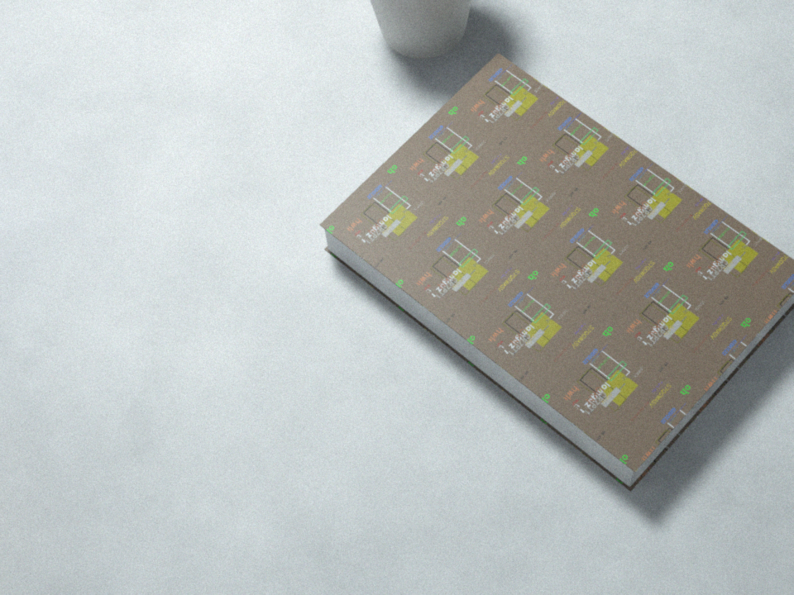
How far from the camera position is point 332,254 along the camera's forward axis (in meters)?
1.03

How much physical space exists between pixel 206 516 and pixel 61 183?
0.25 m

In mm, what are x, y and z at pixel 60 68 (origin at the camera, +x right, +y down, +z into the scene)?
(-225, -154, 1107)

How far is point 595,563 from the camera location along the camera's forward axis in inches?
36.66

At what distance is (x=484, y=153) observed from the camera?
40.21 inches

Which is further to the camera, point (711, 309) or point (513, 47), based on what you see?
point (513, 47)

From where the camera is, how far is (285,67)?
3.601 ft

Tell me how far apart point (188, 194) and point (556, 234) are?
239 mm

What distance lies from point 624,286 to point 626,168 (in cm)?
8.2

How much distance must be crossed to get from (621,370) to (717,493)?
0.292 feet

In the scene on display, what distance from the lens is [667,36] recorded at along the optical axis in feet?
3.58

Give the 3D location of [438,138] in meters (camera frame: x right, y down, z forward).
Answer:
(0.026, -0.099, 1.028)

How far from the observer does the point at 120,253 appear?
1039mm

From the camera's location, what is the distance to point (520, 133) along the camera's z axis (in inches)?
40.42

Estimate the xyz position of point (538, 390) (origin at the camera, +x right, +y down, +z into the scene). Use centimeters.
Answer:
(8.1, 5.3, 94.7)

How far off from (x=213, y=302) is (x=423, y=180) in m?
0.15

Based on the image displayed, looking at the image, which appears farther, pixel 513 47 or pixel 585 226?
pixel 513 47

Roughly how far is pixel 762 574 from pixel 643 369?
0.13 metres

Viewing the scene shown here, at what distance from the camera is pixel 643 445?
0.93 meters

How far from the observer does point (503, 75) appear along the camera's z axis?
104.7 cm
